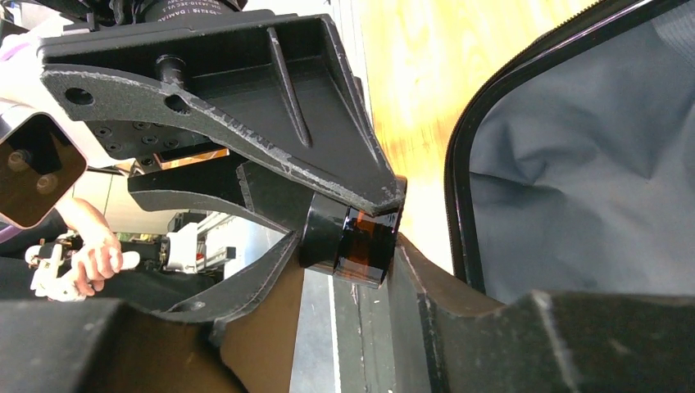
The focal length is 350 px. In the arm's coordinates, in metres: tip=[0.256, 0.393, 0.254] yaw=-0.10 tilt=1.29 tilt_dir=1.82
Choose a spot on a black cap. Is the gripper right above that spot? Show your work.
Black cap: at (352, 241)
Spot straight below the gripper: (510, 254)
Gap right in the picture ≈ 0.028 m (measured in the arm's xy plane; from this camera angle, the point appears left of the landing spot)
Gap up in the picture ≈ -0.005 m (measured in the arm's xy plane; from this camera angle, the point appears above the landing spot)
Picture right, in the arm's axes = (cos(yaw), sin(yaw)) = (cos(-0.10), sin(-0.10)) = (0.995, -0.100)
Picture up, in the arm's axes = (-sin(yaw), cos(yaw)) = (0.100, 0.995)
Move = gap right × picture right + gap up × picture up = 0.028 × (0.995, -0.100) + (-0.005) × (0.100, 0.995) = (0.027, -0.008) m
Goal = tip + move = (0.256, 0.393) + (0.027, -0.008) = (0.283, 0.385) m
Distance to move = √(0.027² + (-0.008)²) = 0.028 m
Lined up (within 0.02 m)? 0.028 ≥ 0.02, so no
